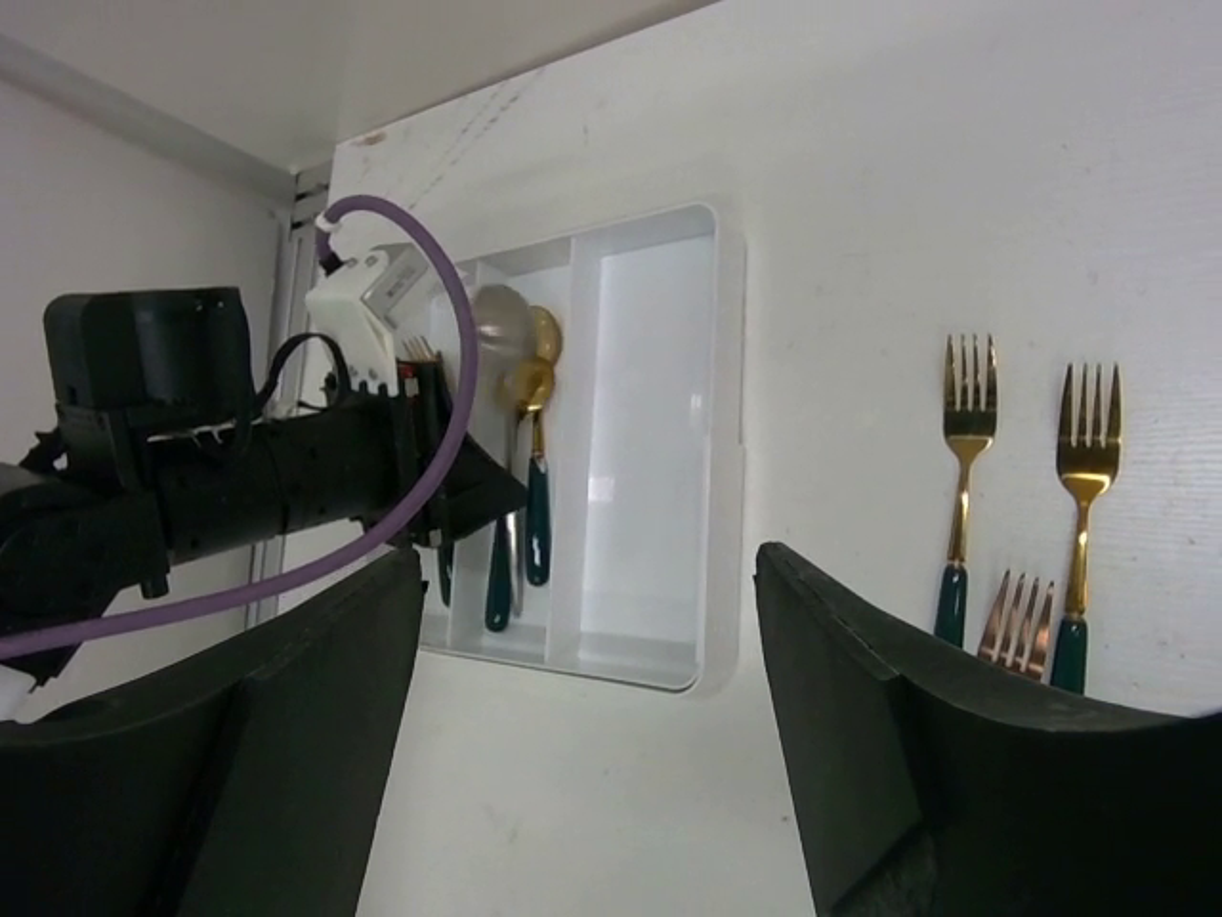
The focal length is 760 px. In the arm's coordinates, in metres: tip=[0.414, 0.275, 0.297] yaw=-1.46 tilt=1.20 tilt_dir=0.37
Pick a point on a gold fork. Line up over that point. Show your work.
Gold fork: pixel (1016, 635)
Spot straight below the gripper: (912, 610)
Offset right in the image ≈ 0.044 m
Offset up in the image ≈ -0.013 m
Image right, in the arm's axes = (cos(yaw), sin(yaw)) = (cos(-1.46), sin(-1.46)) = (0.111, -0.994)
Image up, in the arm's axes = (-sin(yaw), cos(yaw)) = (0.994, 0.111)
Move = offset right × image right + offset up × image up = 0.044 × (0.111, -0.994) + (-0.013) × (0.994, 0.111) = (-0.008, -0.045) m
Goal = tip + move = (0.414, 0.275) + (-0.008, -0.045) = (0.406, 0.230) m
Length of the move = √((-0.008)² + (-0.045)²) = 0.046 m
Lined up to begin with (within 0.02 m)? 0.046 ≥ 0.02, so no
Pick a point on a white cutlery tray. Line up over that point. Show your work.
White cutlery tray: pixel (638, 602)
Spot straight below the gripper: (912, 610)
Offset right in the image ≈ -0.152 m
Offset up in the image ≈ 0.012 m
Image right, in the arm's axes = (cos(yaw), sin(yaw)) = (cos(-1.46), sin(-1.46)) = (0.111, -0.994)
Image up, in the arm's axes = (-sin(yaw), cos(yaw)) = (0.994, 0.111)
Move = offset right × image right + offset up × image up = -0.152 × (0.111, -0.994) + 0.012 × (0.994, 0.111) = (-0.005, 0.152) m
Goal = tip + move = (0.414, 0.275) + (-0.005, 0.152) = (0.409, 0.427) m
Length of the move = √((-0.005)² + 0.152²) = 0.152 m
Lined up to begin with (within 0.02 m)? 0.152 ≥ 0.02, so no
